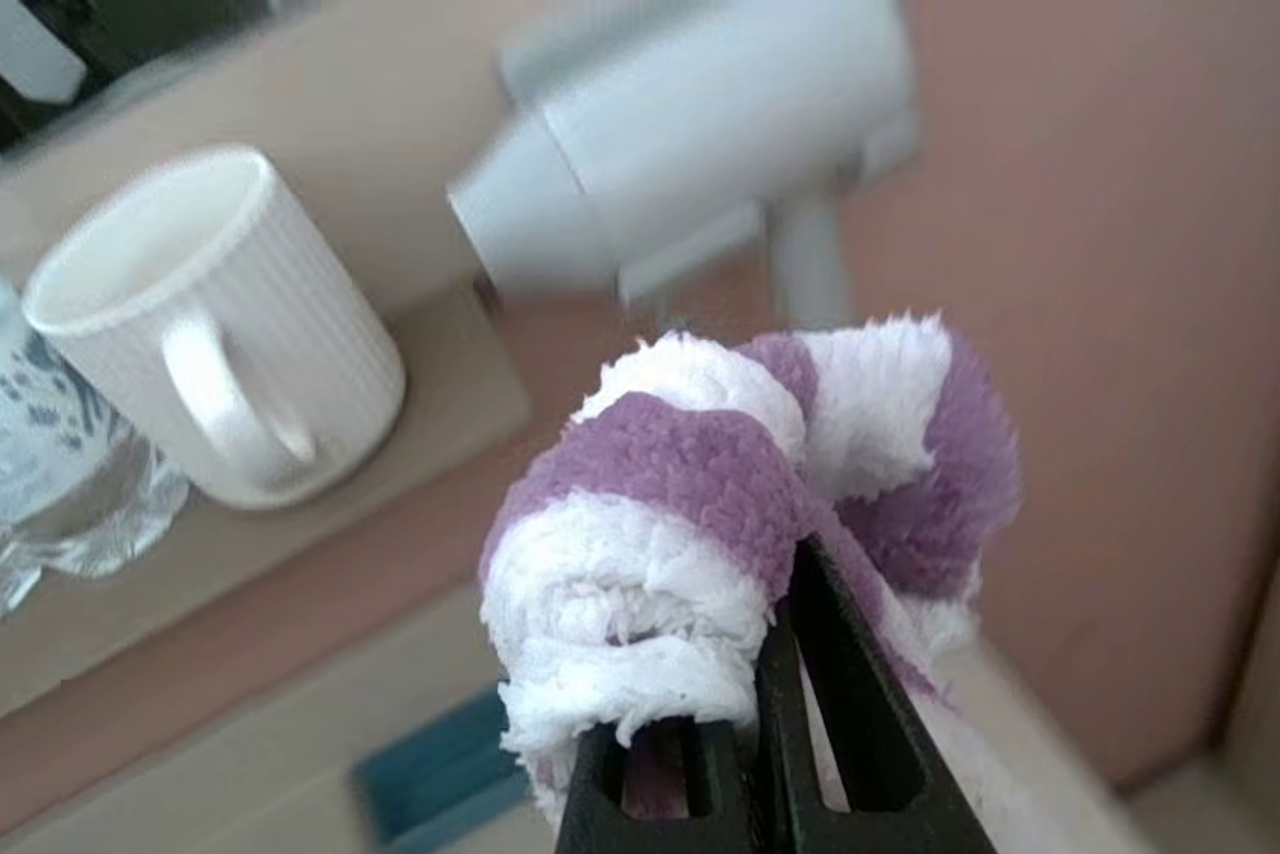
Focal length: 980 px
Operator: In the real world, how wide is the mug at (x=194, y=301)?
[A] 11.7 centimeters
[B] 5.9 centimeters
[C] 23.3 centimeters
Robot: A
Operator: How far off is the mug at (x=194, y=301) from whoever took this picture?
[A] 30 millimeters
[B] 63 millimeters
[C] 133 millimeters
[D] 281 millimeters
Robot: D
